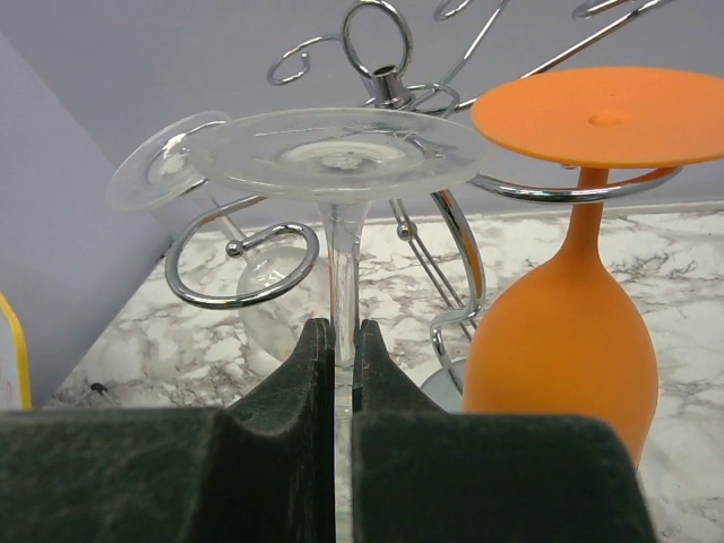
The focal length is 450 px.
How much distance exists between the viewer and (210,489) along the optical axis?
0.037 m

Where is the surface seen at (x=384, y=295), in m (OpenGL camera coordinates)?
(0.024, -0.028, -0.582)

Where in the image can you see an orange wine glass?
(561,329)

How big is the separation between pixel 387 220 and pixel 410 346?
0.243m

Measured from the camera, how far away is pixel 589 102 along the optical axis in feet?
0.419

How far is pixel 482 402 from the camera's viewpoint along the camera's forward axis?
0.181 meters

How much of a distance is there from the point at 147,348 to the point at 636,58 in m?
0.717

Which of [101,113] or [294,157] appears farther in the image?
[101,113]

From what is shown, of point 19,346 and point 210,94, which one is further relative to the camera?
point 210,94

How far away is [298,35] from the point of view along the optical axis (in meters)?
0.527

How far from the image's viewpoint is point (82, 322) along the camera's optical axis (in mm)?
746

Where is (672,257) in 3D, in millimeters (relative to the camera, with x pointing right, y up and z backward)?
(339, 19, -484)

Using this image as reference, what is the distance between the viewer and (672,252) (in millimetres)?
488

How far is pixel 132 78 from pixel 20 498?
752 millimetres

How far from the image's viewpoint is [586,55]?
1.499 feet

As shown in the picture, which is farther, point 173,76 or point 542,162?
point 173,76

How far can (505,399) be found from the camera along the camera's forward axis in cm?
16.7

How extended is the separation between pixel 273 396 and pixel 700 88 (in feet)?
0.454
